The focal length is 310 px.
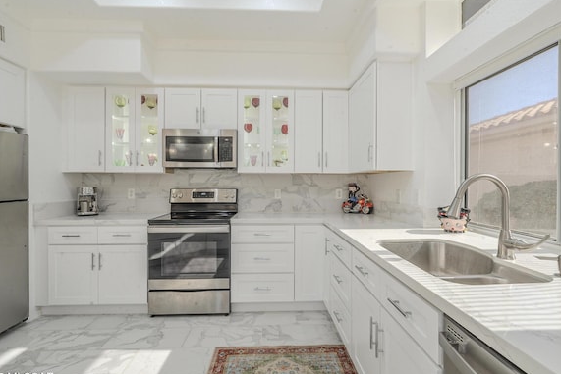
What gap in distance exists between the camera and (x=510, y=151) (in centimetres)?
181

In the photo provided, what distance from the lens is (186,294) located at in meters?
2.70

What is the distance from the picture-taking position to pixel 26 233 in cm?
258

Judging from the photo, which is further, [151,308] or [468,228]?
[151,308]

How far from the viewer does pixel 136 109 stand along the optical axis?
9.83 feet

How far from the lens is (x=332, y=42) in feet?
9.83

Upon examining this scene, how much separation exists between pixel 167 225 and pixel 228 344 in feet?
3.58

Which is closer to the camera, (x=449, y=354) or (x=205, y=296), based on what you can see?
(x=449, y=354)

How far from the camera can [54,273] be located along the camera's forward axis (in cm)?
272

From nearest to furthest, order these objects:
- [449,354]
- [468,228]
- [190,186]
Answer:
[449,354], [468,228], [190,186]

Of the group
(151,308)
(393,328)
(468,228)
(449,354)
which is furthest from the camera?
(151,308)

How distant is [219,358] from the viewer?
2.09 m

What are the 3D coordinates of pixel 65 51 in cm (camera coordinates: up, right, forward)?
(116, -185, 267)

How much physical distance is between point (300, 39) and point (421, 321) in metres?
2.67

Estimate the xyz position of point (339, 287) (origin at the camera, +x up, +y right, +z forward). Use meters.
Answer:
(-0.72, 0.42, 2.20)

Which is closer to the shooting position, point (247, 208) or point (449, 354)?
point (449, 354)

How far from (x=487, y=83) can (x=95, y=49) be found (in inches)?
120

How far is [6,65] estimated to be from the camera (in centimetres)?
245

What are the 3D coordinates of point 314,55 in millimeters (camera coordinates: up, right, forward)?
(1290, 338, 3030)

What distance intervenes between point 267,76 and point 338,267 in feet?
6.25

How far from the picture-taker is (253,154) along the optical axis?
10.1ft

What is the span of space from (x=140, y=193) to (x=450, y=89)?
3.04 meters

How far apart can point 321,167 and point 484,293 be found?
225 cm
